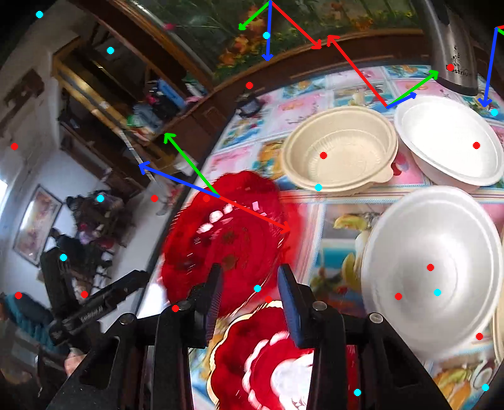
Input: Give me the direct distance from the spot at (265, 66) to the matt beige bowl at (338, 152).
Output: About 1.067 metres.
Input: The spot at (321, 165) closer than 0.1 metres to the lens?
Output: No.
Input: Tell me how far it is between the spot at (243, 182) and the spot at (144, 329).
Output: About 0.217 metres.
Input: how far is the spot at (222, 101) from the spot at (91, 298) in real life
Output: About 1.469 metres.
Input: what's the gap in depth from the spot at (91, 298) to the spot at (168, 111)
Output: About 1.248 metres.
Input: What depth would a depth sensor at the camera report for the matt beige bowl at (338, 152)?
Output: About 0.244 metres.
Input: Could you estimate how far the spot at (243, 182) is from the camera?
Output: About 0.255 metres.
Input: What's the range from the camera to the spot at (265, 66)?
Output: About 0.914 metres.
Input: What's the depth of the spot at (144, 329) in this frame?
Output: About 0.063 metres.
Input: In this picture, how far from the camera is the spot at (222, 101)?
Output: About 1.259 metres.
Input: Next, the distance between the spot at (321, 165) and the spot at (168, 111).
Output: About 1.627 metres.
